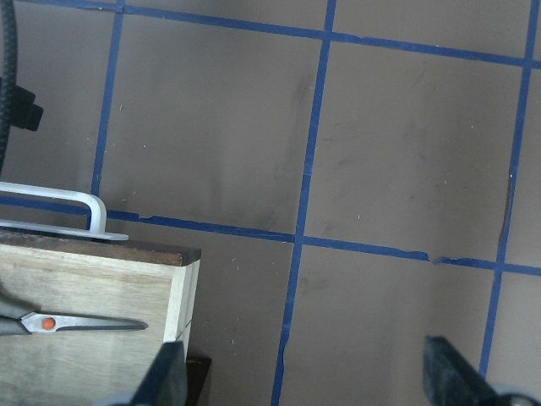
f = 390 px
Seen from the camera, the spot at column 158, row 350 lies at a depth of 33.5 cm.
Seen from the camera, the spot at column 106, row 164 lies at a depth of 45.5 cm.
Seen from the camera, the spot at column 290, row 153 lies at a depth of 45.4 cm.
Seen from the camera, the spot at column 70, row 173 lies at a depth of 45.5 cm.
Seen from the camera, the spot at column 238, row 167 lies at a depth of 45.5 cm.
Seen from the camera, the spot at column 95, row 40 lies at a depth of 45.0 cm.
